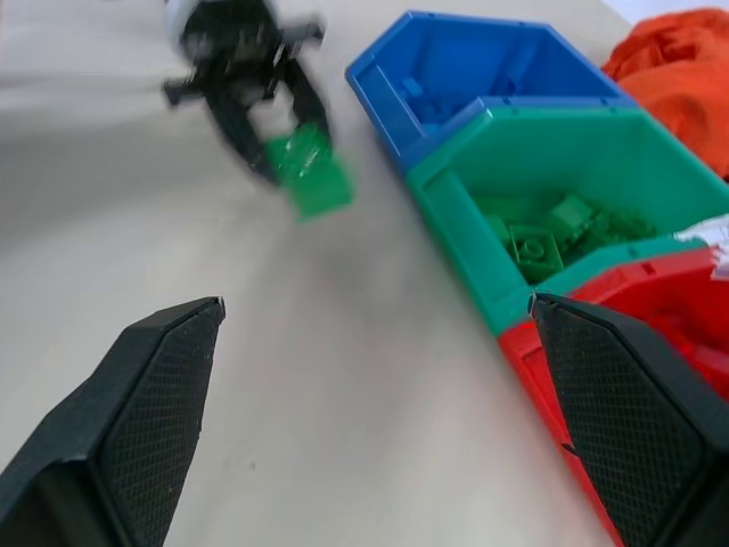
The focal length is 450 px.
1. Does the green block at column 314, row 181 fit in 5 cm of space side to side?
yes
